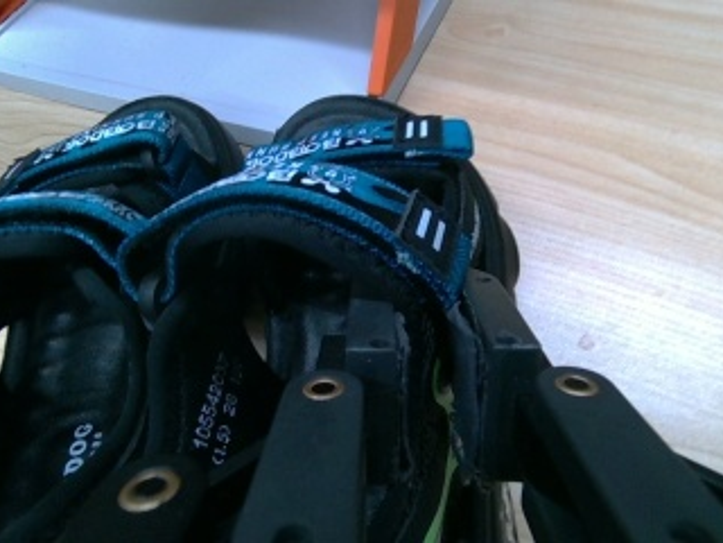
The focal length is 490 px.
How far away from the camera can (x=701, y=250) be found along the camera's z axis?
0.17m

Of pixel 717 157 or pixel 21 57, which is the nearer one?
pixel 717 157

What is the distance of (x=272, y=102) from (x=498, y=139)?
0.334ft

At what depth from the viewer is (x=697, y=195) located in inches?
7.19

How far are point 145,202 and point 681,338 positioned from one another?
0.17 meters

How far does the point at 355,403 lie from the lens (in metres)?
0.07

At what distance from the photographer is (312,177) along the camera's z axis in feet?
0.31

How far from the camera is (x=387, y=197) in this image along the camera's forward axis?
0.313 ft

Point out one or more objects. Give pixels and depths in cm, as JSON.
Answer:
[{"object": "held sandal", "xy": [355, 216], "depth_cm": 8.9}]

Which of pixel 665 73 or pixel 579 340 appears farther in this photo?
pixel 665 73

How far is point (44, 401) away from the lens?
0.442ft

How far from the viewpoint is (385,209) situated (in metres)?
0.09

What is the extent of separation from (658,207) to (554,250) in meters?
0.04

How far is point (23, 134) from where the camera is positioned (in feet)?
0.82

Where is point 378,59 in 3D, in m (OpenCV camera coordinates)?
(0.007, -0.088, 0.203)

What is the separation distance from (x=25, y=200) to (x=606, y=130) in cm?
20.6

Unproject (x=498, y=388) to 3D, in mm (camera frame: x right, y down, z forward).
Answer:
(22, 18, 77)

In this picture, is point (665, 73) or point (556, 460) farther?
point (665, 73)
